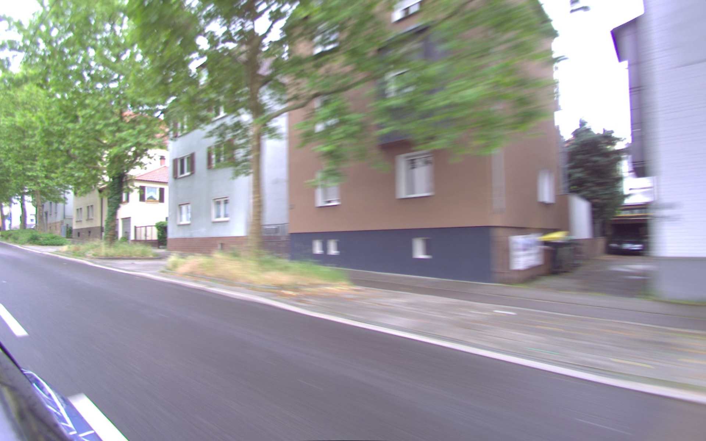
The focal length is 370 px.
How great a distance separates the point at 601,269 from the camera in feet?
50.1

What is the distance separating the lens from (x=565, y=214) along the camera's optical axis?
1749 centimetres

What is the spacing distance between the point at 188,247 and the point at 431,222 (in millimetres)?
17600

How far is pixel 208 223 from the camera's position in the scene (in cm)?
2205

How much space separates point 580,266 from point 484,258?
8.17 metres

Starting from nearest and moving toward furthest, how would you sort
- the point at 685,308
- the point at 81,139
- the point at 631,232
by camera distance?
the point at 685,308, the point at 81,139, the point at 631,232

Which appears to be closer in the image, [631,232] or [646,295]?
[646,295]

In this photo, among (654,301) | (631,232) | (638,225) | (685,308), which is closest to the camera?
(685,308)

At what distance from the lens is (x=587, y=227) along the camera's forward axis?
65.3 ft

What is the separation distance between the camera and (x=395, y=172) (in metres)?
13.1

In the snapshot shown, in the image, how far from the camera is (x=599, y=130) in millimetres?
21205

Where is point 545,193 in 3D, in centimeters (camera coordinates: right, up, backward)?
(851, 108, -1577)

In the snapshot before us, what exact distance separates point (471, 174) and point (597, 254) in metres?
15.6

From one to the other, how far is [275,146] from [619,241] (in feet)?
75.5

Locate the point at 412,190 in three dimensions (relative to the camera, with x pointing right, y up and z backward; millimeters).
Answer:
(2365, 1006, -13443)

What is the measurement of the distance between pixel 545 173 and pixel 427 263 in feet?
24.9

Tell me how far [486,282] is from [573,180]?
14.5 metres

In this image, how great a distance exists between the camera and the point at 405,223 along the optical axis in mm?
12759

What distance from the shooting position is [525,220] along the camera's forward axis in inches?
518

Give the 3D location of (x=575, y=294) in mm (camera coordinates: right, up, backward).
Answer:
(5657, -1820, -9094)

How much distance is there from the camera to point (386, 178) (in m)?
13.3

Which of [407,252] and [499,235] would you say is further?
[407,252]

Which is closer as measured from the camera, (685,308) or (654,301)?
(685,308)
